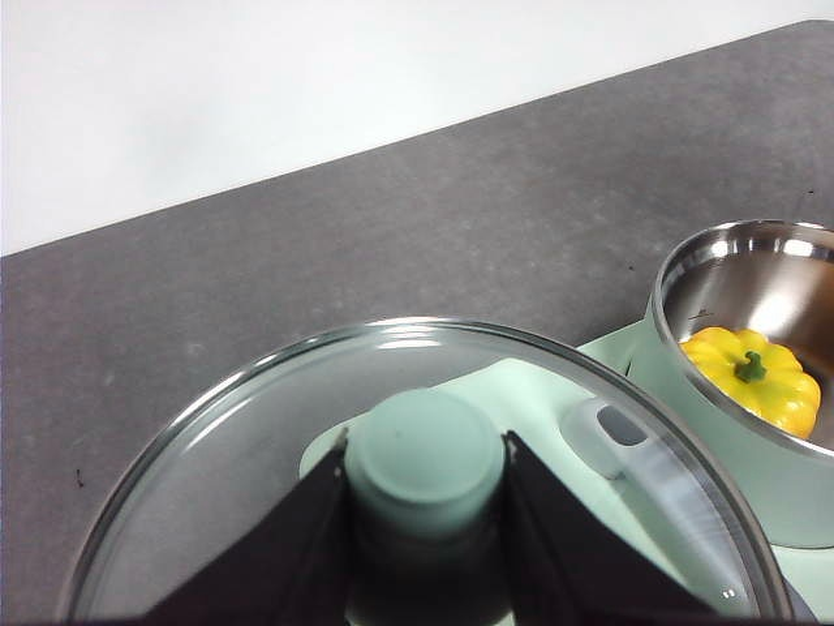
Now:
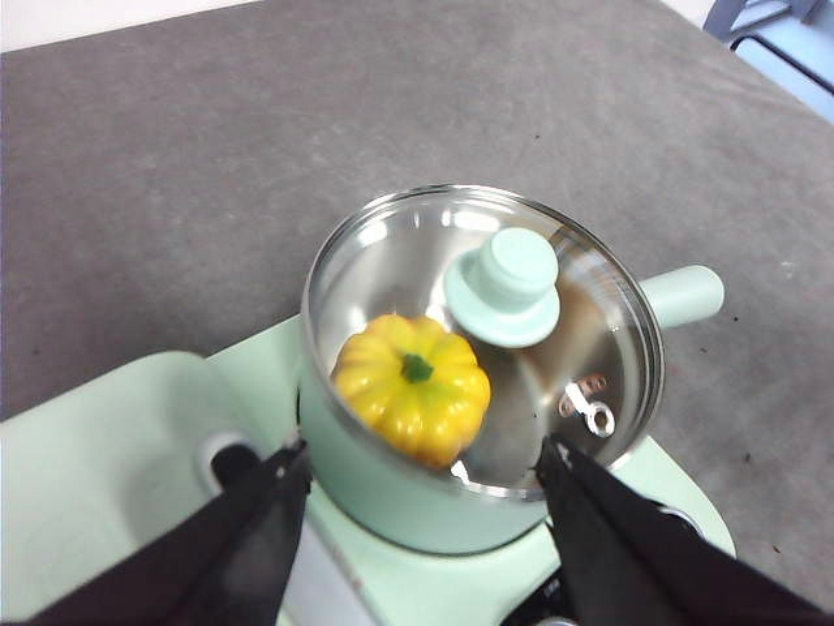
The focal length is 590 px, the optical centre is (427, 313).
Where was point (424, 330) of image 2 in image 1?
[749, 340]
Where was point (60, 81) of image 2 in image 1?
[398, 169]
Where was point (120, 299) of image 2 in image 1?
hidden
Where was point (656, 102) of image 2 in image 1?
out of view
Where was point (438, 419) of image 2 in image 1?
[777, 414]
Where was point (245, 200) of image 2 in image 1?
[542, 251]
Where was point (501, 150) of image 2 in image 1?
[774, 205]
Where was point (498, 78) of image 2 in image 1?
[763, 143]
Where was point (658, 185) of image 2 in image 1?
out of view
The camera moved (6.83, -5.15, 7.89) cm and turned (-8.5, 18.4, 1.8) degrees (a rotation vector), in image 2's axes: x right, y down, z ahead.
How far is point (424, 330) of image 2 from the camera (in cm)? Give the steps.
Same point in image 1: (749, 340)
Lens distortion: small
Without the rotation = (749, 340) rotated by (8.5, -18.4, -1.8) degrees = (533, 247)
Disparity in x = 533 - 424 = 109 px
Pixels from centre = 533 - 427 = 106 px
Depth = (focal length * move right - pixels from centre * move ahead) / disparity = (590 * 6.83 - 106 * 7.89) / 109 = (4029.7 - 836.34) / 109 = 3193.36 / 109 = 29.3 cm
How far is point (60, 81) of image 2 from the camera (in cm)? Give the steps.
Same point in image 1: (398, 169)
Lens distortion: small
Without the rotation = (398, 169) rotated by (8.5, -18.4, -1.8) degrees = (184, 61)
Disparity in x = 184 - 60 = 124 px
Pixels from centre = 184 - 427 = -243 px
Depth = (focal length * move right - pixels from centre * move ahead) / disparity = (590 * 6.83 - (-243) * 7.89) / 124 = (4029.7 - (-1917.27)) / 124 = 5946.97 / 124 = 48.0 cm
